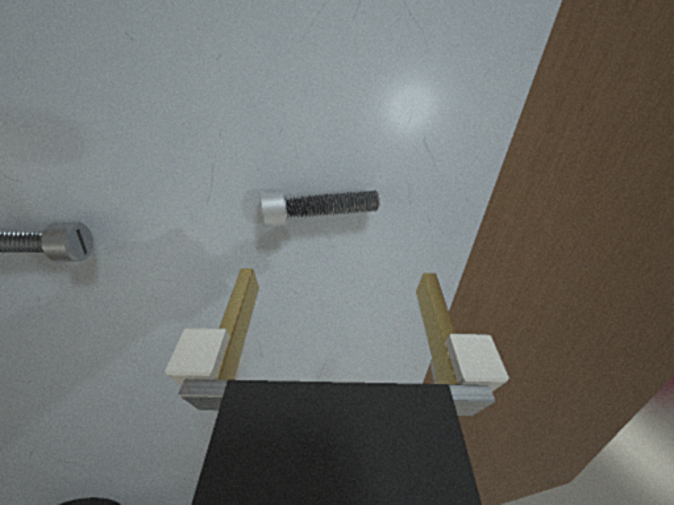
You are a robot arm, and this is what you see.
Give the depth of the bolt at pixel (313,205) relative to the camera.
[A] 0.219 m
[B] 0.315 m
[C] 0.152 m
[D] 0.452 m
[A]
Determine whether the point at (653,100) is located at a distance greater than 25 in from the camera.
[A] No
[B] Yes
[B]
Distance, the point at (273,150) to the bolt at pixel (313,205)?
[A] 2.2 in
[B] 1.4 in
[A]
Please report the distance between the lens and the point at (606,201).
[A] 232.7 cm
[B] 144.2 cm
[B]
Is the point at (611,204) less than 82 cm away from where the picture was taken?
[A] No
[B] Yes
[A]
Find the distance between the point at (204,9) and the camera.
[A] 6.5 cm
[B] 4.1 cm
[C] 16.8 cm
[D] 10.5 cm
[C]
